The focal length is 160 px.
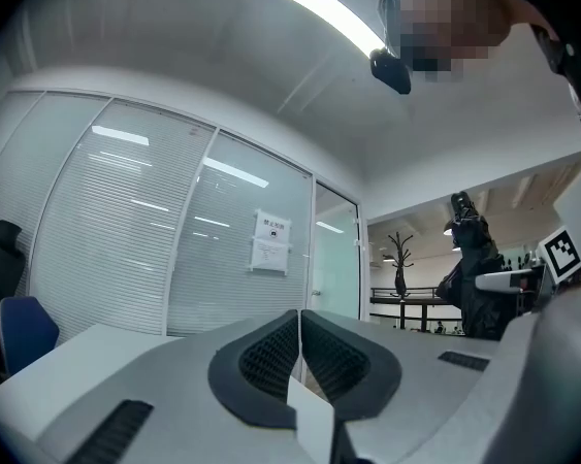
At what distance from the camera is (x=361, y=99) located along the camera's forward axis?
1.666 meters

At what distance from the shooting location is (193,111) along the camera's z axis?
104.8 cm

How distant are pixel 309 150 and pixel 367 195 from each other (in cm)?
119.7

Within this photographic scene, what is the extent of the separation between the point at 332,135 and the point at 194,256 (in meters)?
2.417

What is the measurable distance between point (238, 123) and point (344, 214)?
5.291 ft

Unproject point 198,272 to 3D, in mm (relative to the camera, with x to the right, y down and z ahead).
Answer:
(-586, 257, 903)

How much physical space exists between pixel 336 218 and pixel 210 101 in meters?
1.867

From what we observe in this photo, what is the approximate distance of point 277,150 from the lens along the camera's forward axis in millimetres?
1474

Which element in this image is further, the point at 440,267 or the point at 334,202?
the point at 440,267

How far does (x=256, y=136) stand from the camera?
53.86 inches

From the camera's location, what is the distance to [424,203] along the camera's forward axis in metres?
1.528

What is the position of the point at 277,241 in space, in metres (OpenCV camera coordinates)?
(-0.110, 0.080, 1.262)

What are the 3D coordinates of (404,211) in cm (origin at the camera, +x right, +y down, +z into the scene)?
(151.3, -27.7, 178.2)

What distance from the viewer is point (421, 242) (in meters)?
3.079

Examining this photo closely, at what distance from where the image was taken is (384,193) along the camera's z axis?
79.87 inches

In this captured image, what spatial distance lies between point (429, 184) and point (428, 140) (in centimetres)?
71.5

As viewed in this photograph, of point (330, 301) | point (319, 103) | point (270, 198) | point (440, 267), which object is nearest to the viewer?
point (270, 198)

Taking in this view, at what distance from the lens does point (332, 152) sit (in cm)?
204.3

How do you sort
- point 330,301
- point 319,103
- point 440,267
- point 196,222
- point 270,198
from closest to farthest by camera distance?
point 196,222, point 270,198, point 330,301, point 319,103, point 440,267

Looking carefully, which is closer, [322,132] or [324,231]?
[324,231]

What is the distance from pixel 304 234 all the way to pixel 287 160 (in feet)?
2.544

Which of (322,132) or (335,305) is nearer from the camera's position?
(335,305)

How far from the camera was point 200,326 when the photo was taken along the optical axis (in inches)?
32.35
